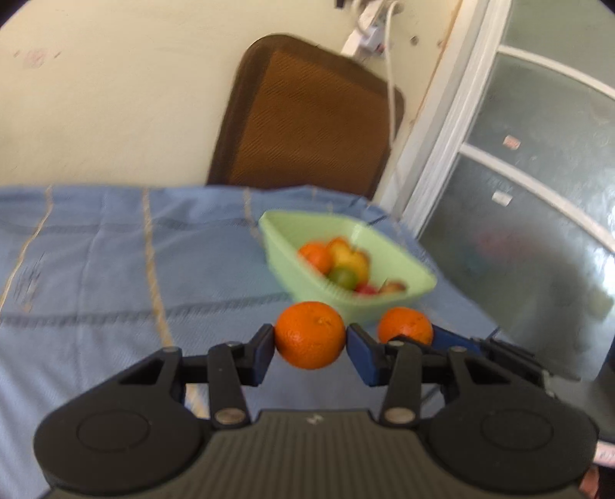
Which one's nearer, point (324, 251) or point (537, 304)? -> Point (324, 251)
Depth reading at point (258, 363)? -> About 104 mm
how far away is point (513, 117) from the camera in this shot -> About 419 mm
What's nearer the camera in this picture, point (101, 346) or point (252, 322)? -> Point (101, 346)
